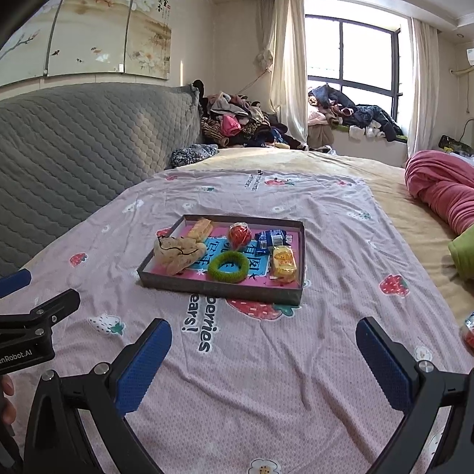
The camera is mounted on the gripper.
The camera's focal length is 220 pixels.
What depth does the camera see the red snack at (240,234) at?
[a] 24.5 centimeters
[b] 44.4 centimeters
[b] 44.4 centimeters
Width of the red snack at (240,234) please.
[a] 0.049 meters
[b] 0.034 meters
[a] 0.049 meters
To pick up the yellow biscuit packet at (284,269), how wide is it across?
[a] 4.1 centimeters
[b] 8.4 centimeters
[a] 4.1 centimeters
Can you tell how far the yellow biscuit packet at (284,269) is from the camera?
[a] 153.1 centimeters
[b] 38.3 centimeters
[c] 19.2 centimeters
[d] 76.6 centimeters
[b] 38.3 centimeters
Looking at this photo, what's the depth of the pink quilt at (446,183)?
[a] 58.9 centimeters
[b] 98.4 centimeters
[a] 58.9 centimeters
